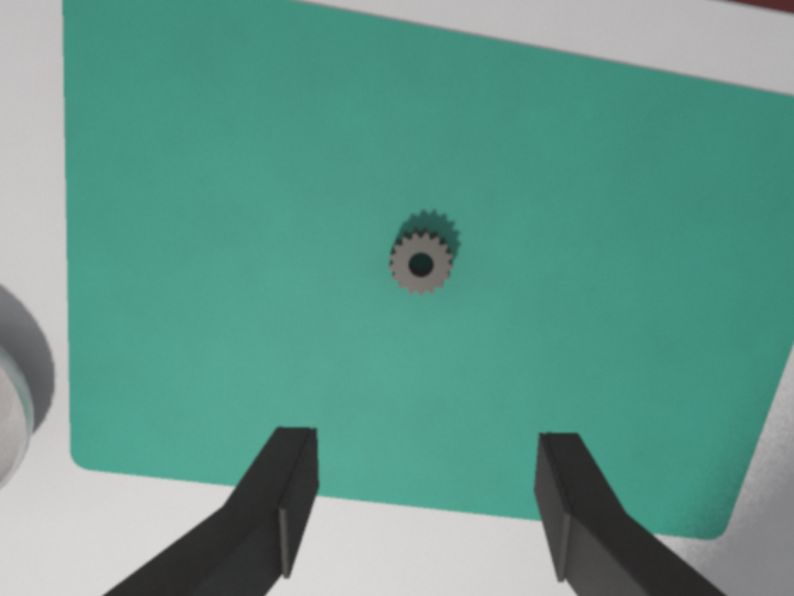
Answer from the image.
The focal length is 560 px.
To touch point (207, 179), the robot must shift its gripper thirteen centimetres to the left, four centimetres up and twenty-two centimetres forward.
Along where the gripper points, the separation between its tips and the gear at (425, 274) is twenty-one centimetres.
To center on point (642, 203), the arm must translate right.
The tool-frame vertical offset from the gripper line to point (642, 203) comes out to two centimetres up.
